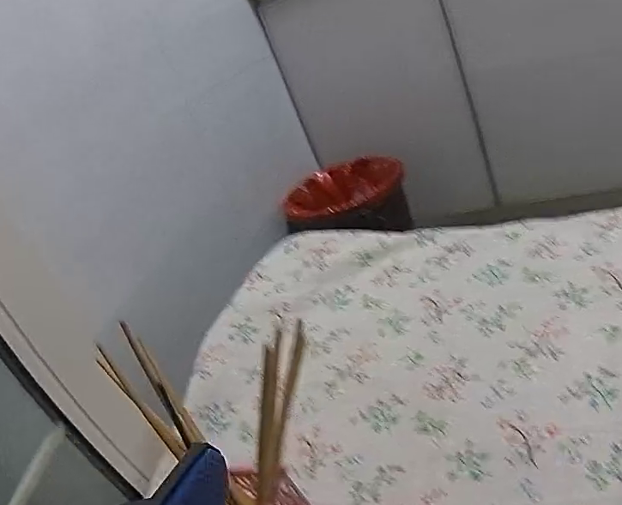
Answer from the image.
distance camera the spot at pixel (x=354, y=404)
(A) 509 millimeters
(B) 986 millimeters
(A) 509 millimeters
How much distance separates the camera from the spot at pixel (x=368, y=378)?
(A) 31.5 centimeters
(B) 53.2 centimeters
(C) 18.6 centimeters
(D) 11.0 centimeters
(B) 53.2 centimeters
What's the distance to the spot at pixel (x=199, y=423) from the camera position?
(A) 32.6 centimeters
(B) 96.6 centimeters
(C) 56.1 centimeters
(C) 56.1 centimeters
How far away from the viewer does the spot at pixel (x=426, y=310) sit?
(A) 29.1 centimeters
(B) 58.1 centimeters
(B) 58.1 centimeters
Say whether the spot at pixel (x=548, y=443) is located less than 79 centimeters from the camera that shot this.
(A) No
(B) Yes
(B) Yes
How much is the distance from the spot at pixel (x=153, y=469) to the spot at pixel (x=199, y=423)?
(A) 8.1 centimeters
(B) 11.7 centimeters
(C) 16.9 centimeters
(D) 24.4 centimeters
(A) 8.1 centimeters
